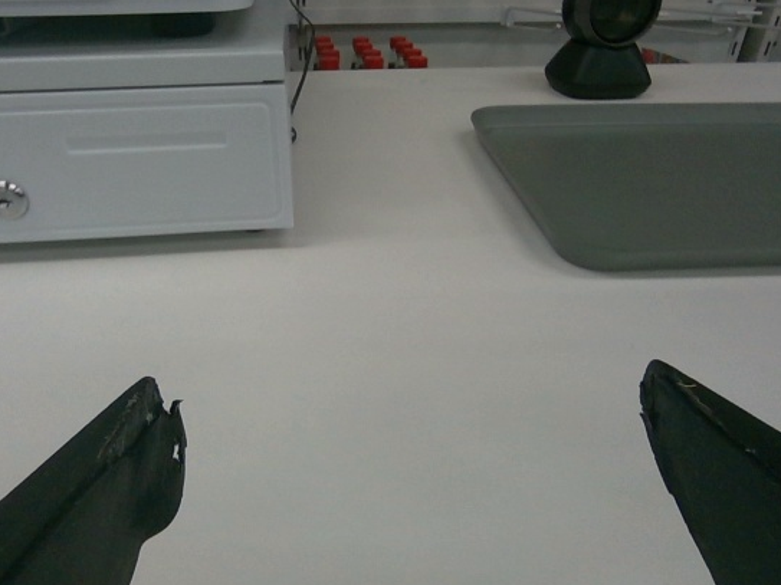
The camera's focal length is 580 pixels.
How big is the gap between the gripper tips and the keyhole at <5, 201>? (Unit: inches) 10.7
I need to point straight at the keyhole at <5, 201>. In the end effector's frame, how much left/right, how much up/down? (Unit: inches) 7.2 to the left, 2.2 down
